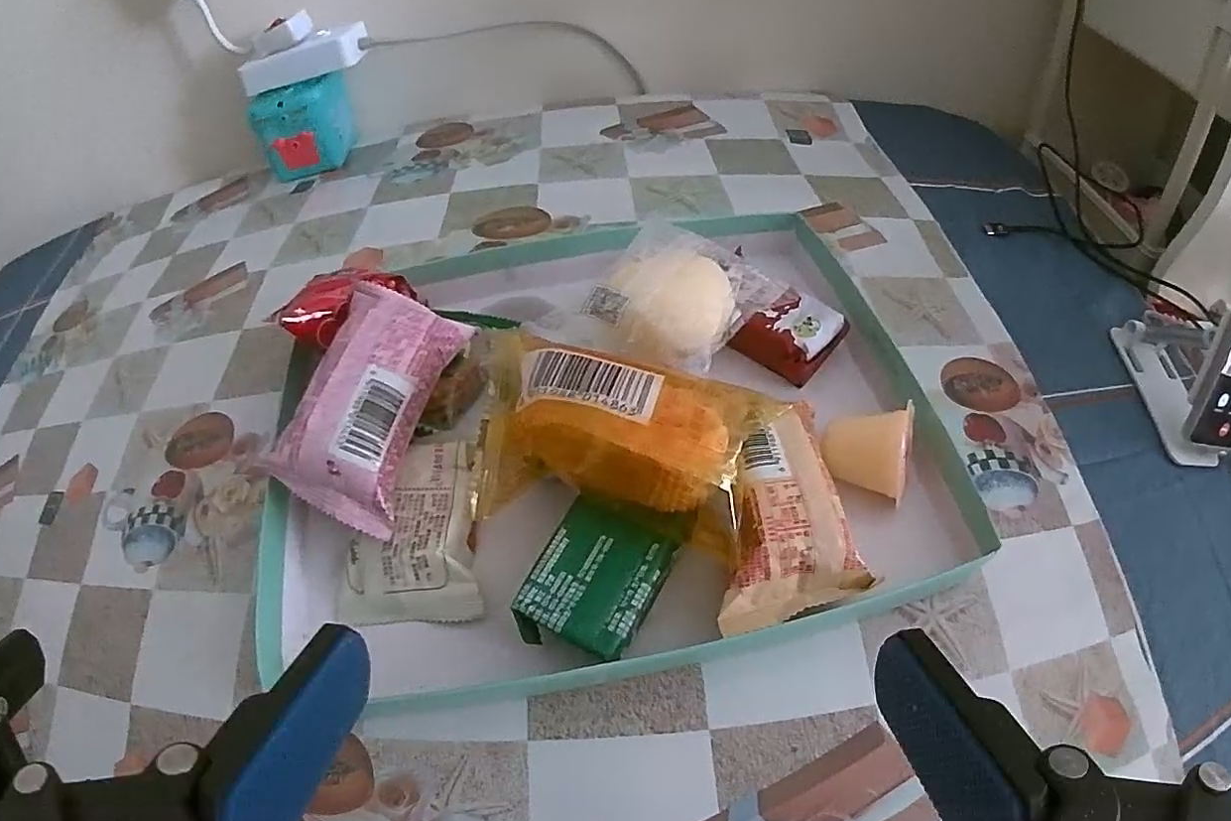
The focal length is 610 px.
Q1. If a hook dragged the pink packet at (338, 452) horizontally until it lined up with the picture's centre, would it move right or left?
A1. right

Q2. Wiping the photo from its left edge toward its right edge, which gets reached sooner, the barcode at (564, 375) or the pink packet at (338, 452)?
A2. the pink packet

